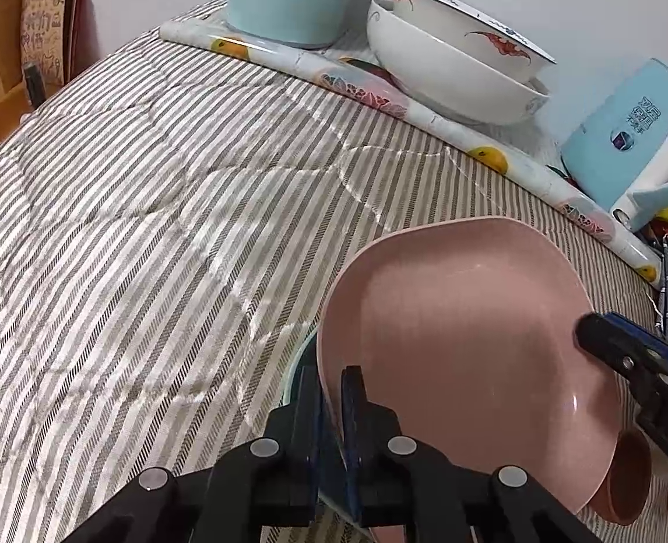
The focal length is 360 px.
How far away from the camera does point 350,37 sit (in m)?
0.358

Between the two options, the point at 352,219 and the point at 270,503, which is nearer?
the point at 270,503

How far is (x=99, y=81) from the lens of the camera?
22.3 cm

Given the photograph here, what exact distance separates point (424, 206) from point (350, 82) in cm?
12.4

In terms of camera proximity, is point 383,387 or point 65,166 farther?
point 65,166

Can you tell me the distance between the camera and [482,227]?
0.164 meters

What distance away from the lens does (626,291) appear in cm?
28.5

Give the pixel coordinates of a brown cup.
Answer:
(626,482)

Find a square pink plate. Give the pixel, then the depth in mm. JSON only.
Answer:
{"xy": [469, 342], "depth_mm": 157}

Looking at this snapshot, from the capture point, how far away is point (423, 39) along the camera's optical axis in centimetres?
22.4

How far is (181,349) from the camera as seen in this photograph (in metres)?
0.151

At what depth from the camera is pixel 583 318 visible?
145mm

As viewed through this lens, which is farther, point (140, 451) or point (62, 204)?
point (62, 204)

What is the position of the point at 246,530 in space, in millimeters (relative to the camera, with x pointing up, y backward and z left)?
(-47, -51, 16)

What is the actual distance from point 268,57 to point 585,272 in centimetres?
34.0

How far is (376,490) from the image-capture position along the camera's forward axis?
2.65 inches

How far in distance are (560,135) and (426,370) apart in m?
0.455

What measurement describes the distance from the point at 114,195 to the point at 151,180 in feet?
0.081

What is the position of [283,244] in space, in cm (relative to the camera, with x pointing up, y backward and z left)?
(1.5, -19.4, 2.7)

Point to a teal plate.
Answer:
[301, 365]
